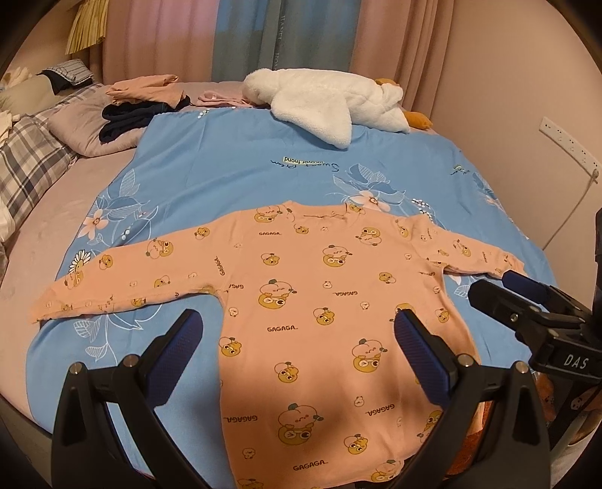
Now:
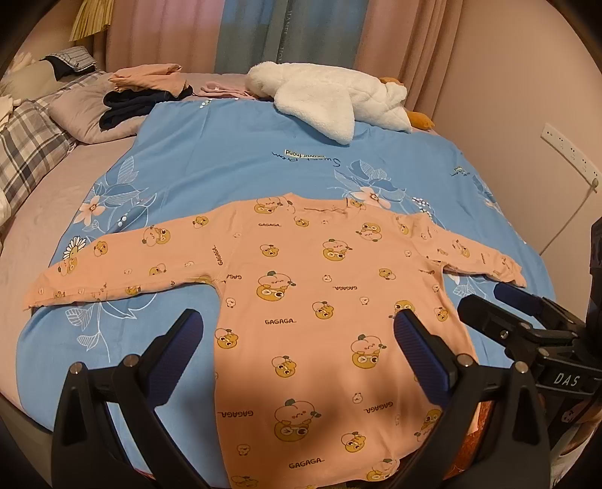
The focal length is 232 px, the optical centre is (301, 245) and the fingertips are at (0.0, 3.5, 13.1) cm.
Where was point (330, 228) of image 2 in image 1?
[329, 234]
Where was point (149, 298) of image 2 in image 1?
[154, 309]
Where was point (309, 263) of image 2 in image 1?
[309, 270]
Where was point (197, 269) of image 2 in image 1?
[200, 280]
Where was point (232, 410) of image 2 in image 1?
[237, 415]
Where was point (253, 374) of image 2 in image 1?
[257, 380]
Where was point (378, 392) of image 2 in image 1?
[379, 395]
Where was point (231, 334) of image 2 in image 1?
[235, 342]
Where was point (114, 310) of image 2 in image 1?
[121, 322]
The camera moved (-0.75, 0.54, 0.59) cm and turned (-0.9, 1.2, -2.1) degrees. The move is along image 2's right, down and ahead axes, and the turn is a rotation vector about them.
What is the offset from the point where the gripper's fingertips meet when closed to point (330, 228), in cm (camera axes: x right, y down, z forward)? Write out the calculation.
In image 1: (329, 234)
Lens distortion: small
With the camera's turn undone = (329, 234) rotated by (0.9, -1.2, 2.1) degrees = (325, 231)
Disparity in x = 325 - 330 = -5 px, too small to triangulate
Depth ≈ 37.5 cm
Right of the camera ≈ 4.6 cm
Down from the camera ≈ -2.9 cm
From the fingertips = (right, down, depth) - fingertips = (4.6, -2.9, 37.5) - (0.0, 3.5, 13.1) = (4.6, -6.4, 24.4) cm
Would closing now pinch that exact spot? no
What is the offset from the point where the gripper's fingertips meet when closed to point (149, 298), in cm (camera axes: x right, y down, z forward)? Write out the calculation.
In image 1: (154, 309)
Lens distortion: too large to triangulate
Depth ≈ 23.8 cm
Right of the camera ≈ -19.1 cm
Down from the camera ≈ 6.5 cm
From the fingertips = (right, down, depth) - fingertips = (-19.1, 6.5, 23.8) - (0.0, 3.5, 13.1) = (-19.1, 3.0, 10.7) cm
Would closing now pinch that exact spot? no
